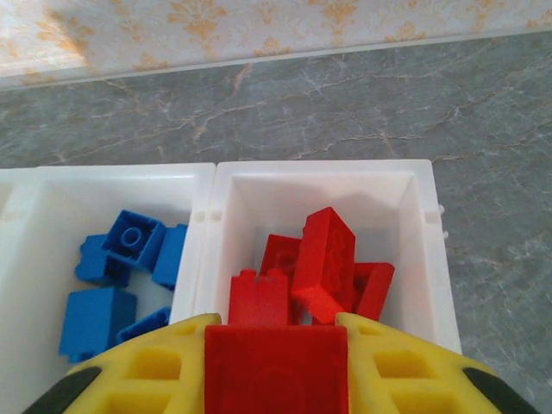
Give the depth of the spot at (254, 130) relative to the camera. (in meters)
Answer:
Roughly 0.308 m.
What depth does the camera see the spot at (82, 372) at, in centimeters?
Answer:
The spot at (82, 372) sits about 6.0 cm away.
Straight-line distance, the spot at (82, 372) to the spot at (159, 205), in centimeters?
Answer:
Roughly 17.8 cm in a straight line.
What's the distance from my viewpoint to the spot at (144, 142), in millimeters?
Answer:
It's roughly 318 mm from the lens.
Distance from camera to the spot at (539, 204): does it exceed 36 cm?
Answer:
No.
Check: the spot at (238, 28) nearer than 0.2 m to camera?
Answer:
No.
